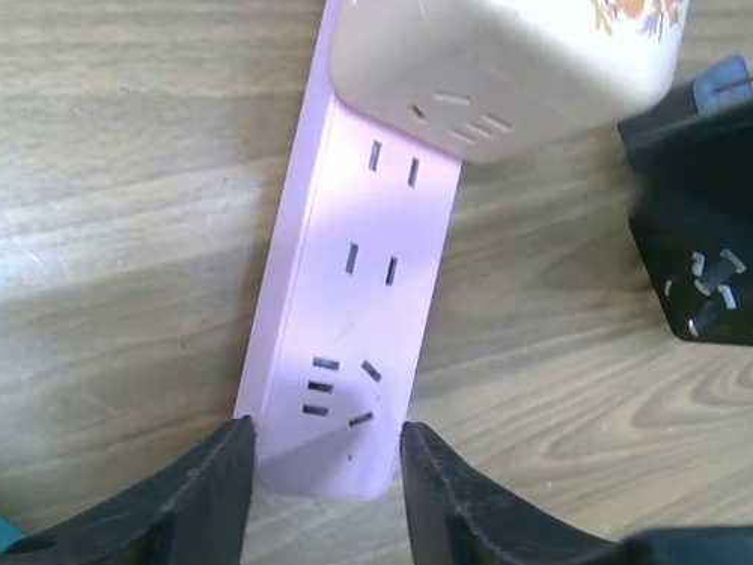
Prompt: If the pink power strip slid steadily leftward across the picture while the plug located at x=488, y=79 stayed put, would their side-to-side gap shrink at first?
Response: no

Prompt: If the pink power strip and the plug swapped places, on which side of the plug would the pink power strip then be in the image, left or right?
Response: right

